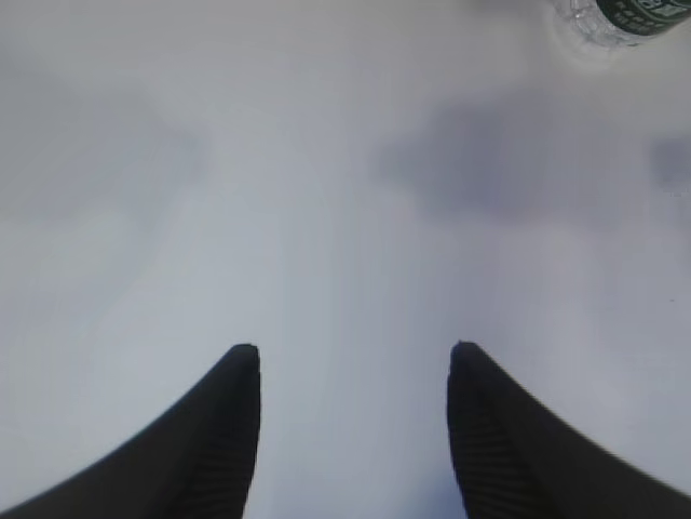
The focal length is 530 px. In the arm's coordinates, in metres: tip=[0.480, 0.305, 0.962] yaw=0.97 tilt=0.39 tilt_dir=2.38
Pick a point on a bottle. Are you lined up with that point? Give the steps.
Bottle: at (610, 24)
Spot straight below the gripper: (329, 302)
Gap right in the picture ~ 0.147 m
Gap up in the picture ~ 0.152 m
Picture right, in the arm's axes = (cos(yaw), sin(yaw)) = (cos(0.97), sin(0.97)) = (0.565, 0.825)
Picture up, in the arm's axes = (-sin(yaw), cos(yaw)) = (-0.825, 0.565)
Move = gap right * picture right + gap up * picture up = 0.147 * (0.565, 0.825) + 0.152 * (-0.825, 0.565) = (-0.042, 0.207) m
Goal = tip + move = (0.480, 0.305) + (-0.042, 0.207) = (0.438, 0.512) m
Length of the move = sqrt((-0.042)**2 + 0.207**2) = 0.211 m
Lined up (within 0.02 m)? 0.211 >= 0.02, so no
